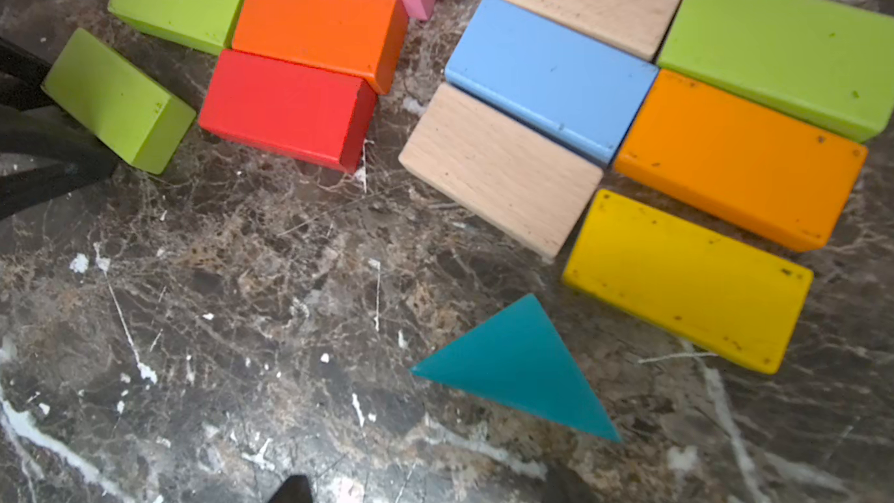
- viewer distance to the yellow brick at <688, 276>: 12.4 centimetres
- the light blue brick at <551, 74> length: 6.0 centimetres
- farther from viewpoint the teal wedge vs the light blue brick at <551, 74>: the light blue brick
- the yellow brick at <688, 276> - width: 2.9 centimetres
